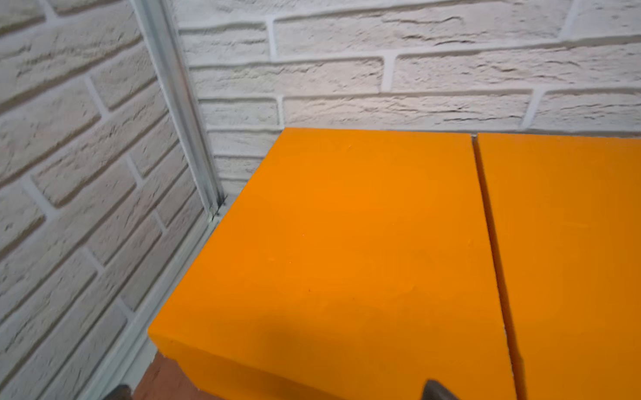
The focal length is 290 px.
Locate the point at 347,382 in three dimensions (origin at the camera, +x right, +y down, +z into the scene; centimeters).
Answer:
(1.6, 10.7, 17.8)

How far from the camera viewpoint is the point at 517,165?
13.55 inches

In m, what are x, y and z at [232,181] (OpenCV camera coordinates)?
(-0.172, -0.032, 0.549)

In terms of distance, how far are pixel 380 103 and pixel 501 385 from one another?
1.099 feet

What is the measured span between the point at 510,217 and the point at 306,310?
0.196 metres

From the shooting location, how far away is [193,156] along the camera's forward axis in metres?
0.480

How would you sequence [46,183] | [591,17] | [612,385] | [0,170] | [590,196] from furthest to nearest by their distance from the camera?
[591,17] > [590,196] > [46,183] > [0,170] > [612,385]

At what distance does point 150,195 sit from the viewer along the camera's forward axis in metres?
0.396

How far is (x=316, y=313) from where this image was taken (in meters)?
0.211

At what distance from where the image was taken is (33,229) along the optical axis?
0.808 ft

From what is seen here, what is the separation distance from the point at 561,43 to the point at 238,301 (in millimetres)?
415

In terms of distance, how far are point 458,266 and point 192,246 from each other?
410 millimetres

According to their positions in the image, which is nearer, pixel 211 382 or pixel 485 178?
pixel 211 382

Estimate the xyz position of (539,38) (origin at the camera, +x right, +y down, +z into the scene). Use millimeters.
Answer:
(228, -159, 364)

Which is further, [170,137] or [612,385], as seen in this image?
[170,137]

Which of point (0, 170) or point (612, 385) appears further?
point (0, 170)

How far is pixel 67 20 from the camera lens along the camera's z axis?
0.271 metres

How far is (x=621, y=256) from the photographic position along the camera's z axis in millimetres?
246

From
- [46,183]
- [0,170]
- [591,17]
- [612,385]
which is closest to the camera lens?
[612,385]

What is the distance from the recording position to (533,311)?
21.1 cm

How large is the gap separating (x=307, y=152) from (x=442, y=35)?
0.195m

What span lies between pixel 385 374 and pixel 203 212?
443 mm

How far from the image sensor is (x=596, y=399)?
0.566 feet
